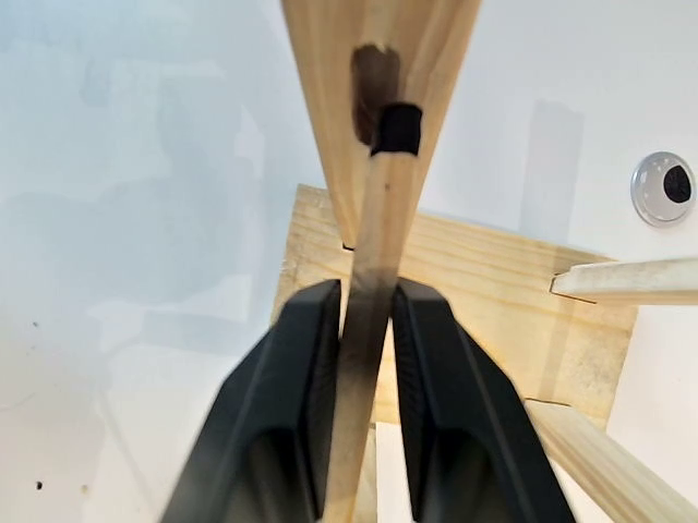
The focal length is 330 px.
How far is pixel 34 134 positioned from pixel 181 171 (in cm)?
8.6

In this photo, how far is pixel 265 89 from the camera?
213 millimetres

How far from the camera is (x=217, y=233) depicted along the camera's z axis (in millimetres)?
212

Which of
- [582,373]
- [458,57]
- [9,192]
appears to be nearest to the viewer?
[458,57]

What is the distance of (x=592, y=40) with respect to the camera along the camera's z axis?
245 millimetres

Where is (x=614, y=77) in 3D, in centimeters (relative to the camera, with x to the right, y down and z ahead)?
(19.6, -15.1, 24.9)

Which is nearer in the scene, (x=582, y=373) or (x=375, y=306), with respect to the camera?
(x=375, y=306)

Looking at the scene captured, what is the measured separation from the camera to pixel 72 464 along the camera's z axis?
0.676ft

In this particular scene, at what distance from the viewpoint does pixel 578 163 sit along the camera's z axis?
9.69 inches

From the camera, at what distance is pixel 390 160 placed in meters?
0.082

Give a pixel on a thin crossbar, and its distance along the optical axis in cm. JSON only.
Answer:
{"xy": [376, 240], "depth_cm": 8.7}

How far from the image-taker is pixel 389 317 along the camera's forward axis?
9.3 centimetres

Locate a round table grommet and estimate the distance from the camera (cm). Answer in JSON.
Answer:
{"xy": [663, 189], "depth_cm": 25.4}

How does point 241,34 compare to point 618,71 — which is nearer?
point 241,34

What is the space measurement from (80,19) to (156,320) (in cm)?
18.8

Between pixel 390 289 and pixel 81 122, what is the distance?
0.744 ft

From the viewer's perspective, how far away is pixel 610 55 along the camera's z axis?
0.813 ft

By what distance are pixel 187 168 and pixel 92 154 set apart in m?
0.054

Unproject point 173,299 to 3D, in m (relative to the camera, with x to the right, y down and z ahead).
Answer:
(-0.115, 0.014, 0.210)
